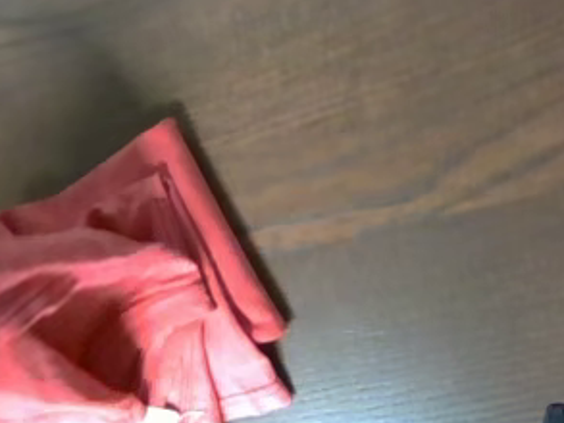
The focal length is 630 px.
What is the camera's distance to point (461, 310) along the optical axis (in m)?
0.374

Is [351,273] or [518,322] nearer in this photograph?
[518,322]

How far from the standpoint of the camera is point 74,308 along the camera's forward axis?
376mm

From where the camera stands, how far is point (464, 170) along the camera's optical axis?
0.379m

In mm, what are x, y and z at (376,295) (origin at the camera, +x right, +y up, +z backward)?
(56, -51, -388)

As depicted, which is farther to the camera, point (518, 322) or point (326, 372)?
point (326, 372)

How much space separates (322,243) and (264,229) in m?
0.039

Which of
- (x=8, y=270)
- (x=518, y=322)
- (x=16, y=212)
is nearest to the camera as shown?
(x=8, y=270)

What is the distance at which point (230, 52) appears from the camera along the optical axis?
16.69 inches

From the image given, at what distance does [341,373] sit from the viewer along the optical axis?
390 millimetres

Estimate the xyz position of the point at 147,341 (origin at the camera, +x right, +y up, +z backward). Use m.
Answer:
(-0.089, -0.085, -0.402)

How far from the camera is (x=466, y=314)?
1.224 ft

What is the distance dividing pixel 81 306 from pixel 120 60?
0.598ft

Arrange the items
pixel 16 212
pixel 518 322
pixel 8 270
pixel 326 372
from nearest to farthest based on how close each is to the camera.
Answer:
pixel 8 270
pixel 518 322
pixel 326 372
pixel 16 212

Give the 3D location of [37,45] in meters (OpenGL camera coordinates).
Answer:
(-0.188, 0.128, -0.467)

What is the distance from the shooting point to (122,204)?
41.5 centimetres

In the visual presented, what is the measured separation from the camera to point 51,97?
1.511 feet

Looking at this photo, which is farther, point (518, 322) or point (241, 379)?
point (241, 379)

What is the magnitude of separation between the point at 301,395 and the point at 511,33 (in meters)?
0.251

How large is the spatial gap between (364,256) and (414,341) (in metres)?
0.058

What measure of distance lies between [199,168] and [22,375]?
0.175 metres

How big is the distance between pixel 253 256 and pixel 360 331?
0.274 feet

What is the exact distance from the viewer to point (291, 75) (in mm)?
412
